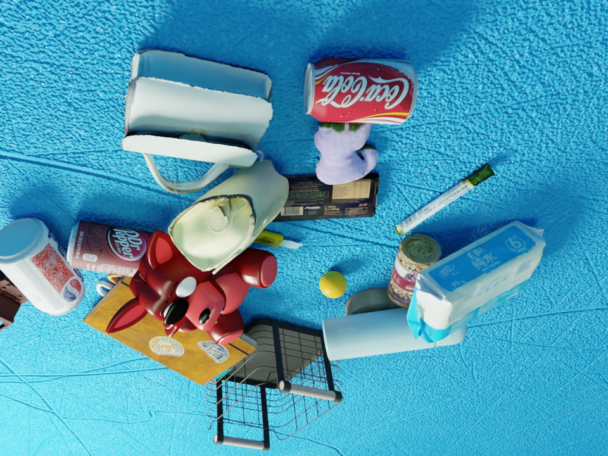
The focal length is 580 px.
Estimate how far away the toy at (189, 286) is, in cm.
75.6
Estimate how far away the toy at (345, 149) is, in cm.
66.8
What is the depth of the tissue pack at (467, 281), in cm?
79.5
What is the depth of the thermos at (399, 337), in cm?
88.1
